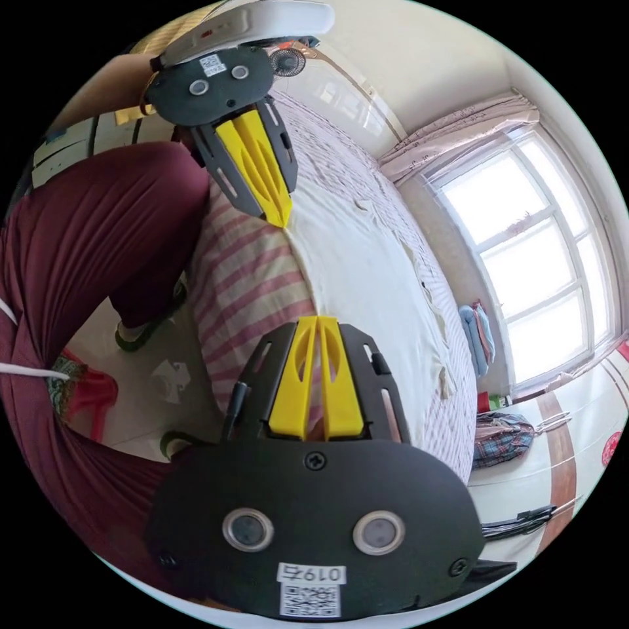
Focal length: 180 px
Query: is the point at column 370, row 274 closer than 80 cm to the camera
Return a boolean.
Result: true
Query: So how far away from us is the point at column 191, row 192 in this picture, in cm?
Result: 20.4 cm
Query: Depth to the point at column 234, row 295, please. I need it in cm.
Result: 23.4 cm
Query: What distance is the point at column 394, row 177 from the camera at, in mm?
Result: 1818 mm
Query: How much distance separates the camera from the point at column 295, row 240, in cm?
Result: 23.6 cm
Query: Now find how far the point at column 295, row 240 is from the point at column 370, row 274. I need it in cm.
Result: 19.9 cm
